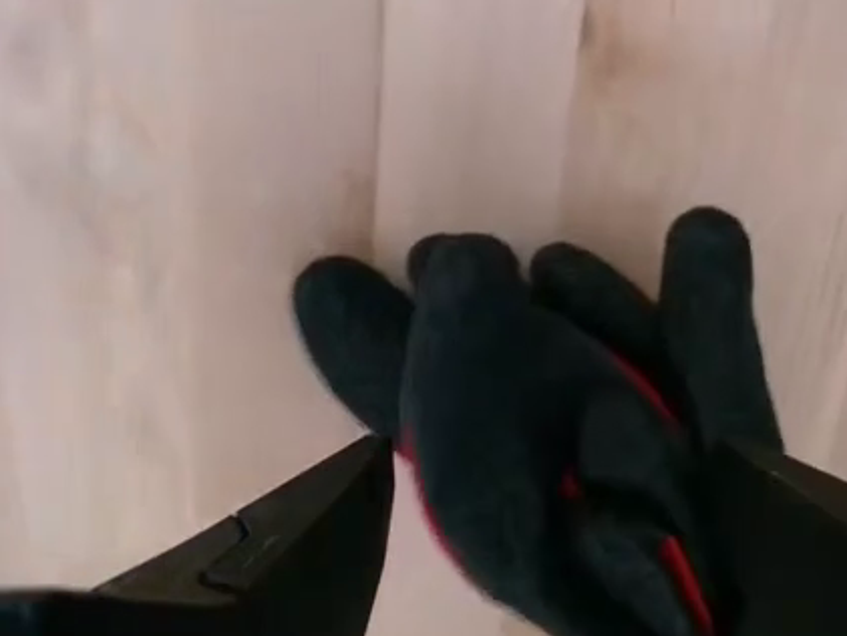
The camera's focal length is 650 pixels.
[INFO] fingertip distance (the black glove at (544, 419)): 3 centimetres.
